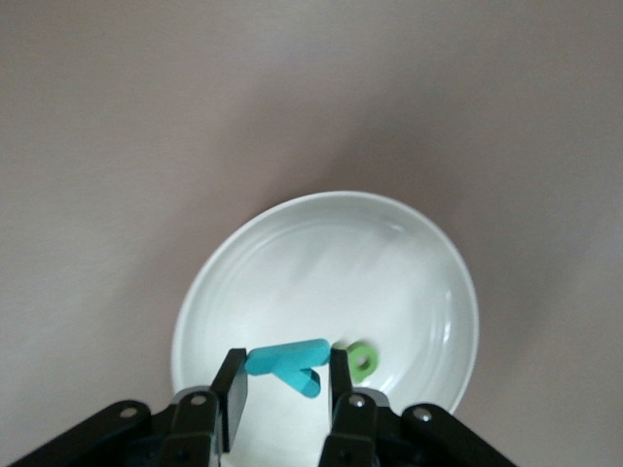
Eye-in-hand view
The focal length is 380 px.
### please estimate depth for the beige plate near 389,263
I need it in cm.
25

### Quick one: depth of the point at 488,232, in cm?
28

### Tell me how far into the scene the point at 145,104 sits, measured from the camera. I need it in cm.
22

